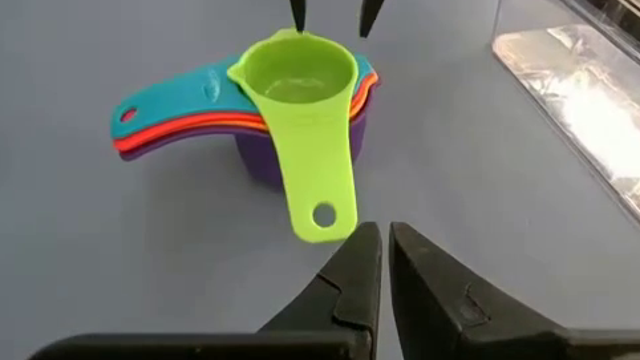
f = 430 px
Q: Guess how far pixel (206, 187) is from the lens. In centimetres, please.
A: 27.3 centimetres
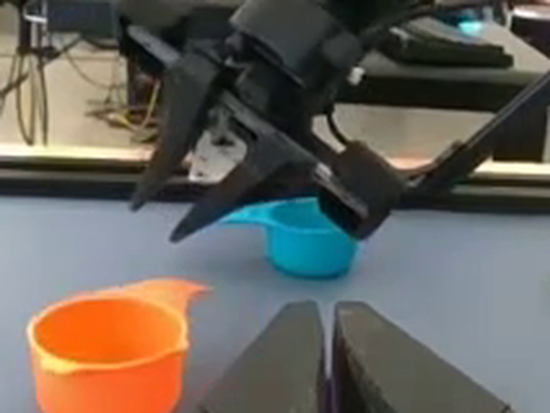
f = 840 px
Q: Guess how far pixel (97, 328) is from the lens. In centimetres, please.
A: 42.5 centimetres
